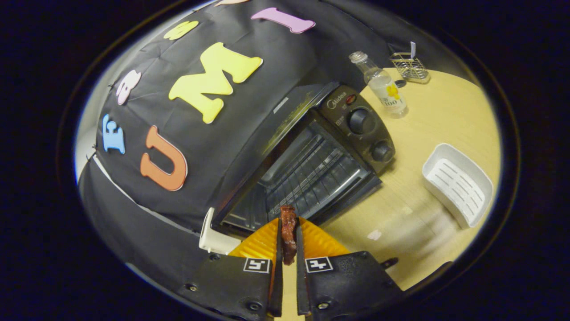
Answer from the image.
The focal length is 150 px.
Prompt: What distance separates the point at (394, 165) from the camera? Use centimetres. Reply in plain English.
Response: Maybe 22.2 cm.

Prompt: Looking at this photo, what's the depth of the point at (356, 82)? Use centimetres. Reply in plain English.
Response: Roughly 48.1 cm from the viewpoint.

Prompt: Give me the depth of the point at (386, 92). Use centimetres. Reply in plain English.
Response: 20.9 cm, roughly.

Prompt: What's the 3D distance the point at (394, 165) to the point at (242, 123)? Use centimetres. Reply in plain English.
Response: Around 52.1 cm.

